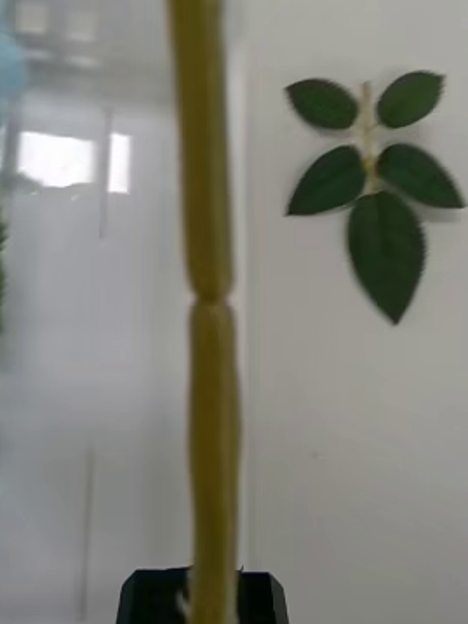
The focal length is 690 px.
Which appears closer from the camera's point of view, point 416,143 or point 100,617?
point 100,617

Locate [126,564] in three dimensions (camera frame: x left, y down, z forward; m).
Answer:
(0.050, 0.117, 0.326)

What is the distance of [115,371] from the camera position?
1.112 feet

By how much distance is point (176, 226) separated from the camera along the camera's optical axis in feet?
1.19

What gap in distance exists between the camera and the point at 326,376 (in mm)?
381

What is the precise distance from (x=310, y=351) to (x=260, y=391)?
0.121ft

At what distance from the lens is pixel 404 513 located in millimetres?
380

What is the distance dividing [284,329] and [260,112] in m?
0.13

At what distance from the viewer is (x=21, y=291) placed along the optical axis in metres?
0.33

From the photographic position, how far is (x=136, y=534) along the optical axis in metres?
0.33

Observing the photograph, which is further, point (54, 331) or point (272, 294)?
point (272, 294)

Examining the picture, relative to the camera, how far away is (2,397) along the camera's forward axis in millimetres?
320

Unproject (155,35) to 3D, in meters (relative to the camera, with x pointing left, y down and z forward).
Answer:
(0.046, -0.162, 0.385)

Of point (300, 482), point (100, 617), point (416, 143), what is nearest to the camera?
point (100, 617)

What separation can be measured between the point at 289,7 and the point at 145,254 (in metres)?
0.19

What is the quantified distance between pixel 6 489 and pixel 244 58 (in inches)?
10.77

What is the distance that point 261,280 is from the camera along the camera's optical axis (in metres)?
0.38
